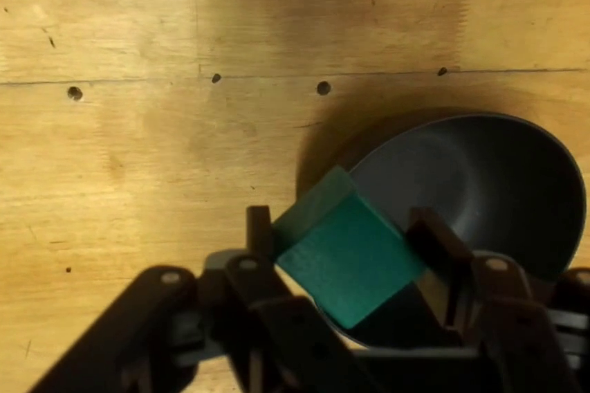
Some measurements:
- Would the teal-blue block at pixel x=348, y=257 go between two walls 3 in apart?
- Yes.
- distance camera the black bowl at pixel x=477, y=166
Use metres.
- The depth is 0.340 m.
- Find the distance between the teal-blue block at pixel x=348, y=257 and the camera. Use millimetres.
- Close to 148 mm.
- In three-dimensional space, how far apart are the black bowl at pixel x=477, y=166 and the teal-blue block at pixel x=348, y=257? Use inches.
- Best guess: 9.1 in.
